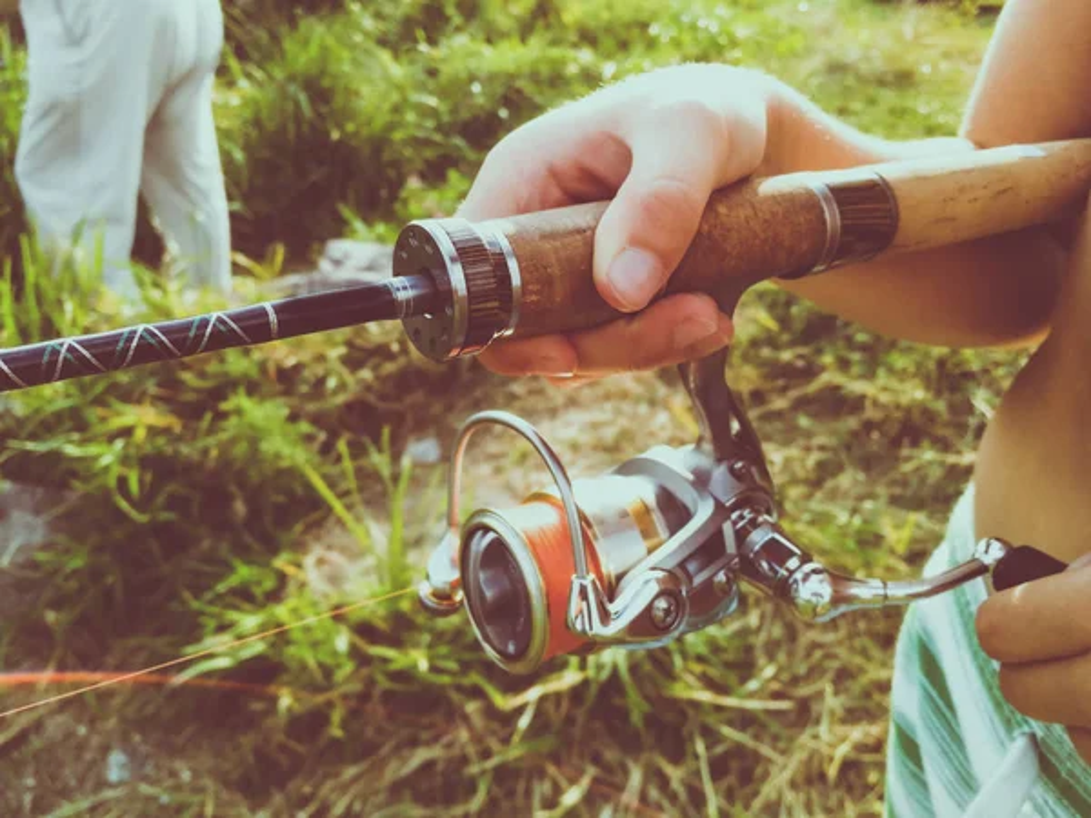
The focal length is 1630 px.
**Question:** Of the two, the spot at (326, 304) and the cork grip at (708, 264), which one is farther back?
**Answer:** cork grip at (708, 264)

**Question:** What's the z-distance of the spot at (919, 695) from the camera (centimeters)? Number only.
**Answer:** 58.7

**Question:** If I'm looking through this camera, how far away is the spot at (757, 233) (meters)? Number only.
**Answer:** 0.453

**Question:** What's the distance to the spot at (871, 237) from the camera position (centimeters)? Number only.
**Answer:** 47.2

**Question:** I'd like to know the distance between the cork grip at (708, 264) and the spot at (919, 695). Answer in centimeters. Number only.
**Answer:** 21.5

